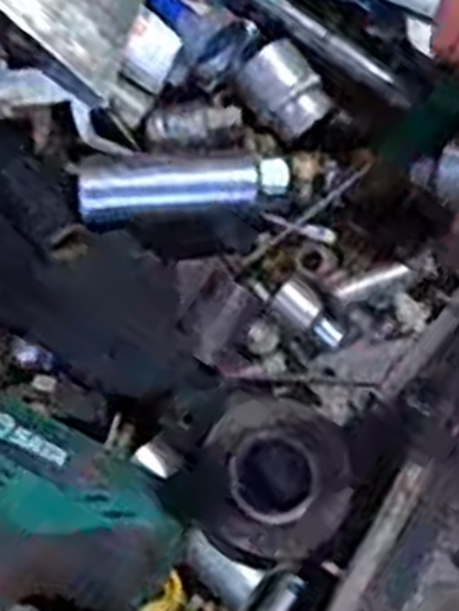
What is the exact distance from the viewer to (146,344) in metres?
0.48

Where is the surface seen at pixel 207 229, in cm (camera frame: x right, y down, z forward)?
(-1.0, -3.6, 49.4)

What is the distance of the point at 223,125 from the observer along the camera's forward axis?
487mm

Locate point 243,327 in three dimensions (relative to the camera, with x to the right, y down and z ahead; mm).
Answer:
(6, 10, 482)

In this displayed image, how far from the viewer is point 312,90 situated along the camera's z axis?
478 millimetres

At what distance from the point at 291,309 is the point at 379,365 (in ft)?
0.15

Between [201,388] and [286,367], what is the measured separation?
41 mm

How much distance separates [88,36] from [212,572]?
0.784ft

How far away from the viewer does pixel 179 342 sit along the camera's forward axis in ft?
1.57

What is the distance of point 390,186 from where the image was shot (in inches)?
19.22

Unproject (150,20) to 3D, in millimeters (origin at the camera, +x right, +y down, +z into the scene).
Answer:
(-36, -129, 476)

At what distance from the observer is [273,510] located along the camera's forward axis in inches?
17.66

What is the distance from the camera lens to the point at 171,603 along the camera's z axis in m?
0.48

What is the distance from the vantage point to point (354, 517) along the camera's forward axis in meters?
0.44

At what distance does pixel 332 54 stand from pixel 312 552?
0.22 meters

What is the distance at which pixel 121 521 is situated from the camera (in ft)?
1.37

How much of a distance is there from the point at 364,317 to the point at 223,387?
7.1 centimetres

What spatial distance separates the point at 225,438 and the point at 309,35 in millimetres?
187
